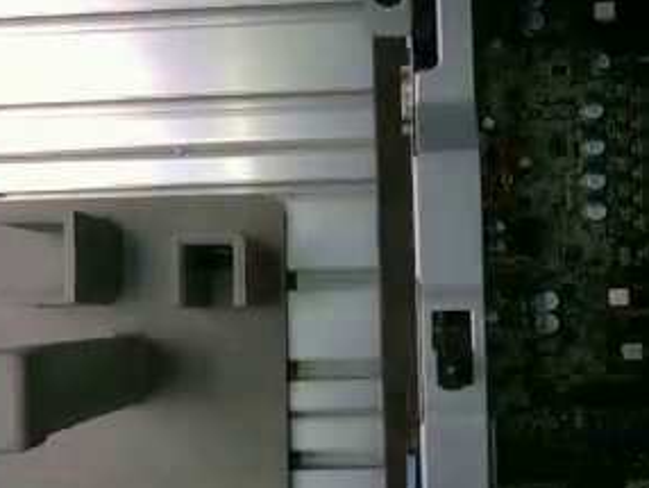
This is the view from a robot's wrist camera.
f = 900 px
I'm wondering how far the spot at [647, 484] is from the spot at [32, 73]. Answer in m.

roughly 0.32 m

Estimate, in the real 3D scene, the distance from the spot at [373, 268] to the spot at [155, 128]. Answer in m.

roughly 0.12 m

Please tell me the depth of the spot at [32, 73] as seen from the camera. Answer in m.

roughly 0.42 m

